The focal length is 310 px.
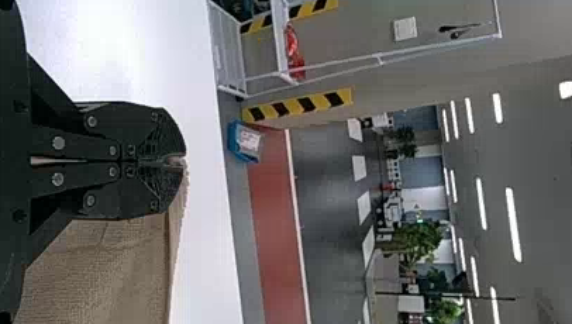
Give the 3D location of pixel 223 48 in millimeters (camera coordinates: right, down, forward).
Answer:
(-402, -728, 1948)

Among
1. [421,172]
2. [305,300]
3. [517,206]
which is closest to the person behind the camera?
[305,300]

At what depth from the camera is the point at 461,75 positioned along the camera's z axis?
5.499 ft

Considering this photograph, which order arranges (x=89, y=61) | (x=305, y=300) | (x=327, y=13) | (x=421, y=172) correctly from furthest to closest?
(x=421, y=172)
(x=305, y=300)
(x=327, y=13)
(x=89, y=61)

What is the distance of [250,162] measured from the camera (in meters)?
2.147

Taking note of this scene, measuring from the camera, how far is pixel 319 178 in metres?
3.990

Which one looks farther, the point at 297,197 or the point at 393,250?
the point at 393,250

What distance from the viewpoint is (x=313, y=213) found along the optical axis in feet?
11.857

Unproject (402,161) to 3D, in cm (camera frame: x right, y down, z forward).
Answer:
(500.8, -3.0, 1312.7)

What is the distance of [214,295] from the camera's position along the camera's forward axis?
44.2 cm

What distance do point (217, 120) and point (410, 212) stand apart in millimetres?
13749

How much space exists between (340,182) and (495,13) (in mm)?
3828

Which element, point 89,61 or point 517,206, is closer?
point 89,61

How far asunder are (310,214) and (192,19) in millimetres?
3174

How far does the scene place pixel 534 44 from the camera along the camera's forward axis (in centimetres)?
154.6

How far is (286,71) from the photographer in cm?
169.3

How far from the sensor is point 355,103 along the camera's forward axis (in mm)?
2050

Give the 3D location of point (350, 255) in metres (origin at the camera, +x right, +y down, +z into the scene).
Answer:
(1.078, 1.577, 5.131)

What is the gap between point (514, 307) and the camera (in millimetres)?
5642

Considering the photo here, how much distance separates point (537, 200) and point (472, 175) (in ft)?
13.320

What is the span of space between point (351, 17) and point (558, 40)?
1.074m

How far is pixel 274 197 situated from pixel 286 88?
101.0 cm

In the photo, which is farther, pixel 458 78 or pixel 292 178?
pixel 292 178
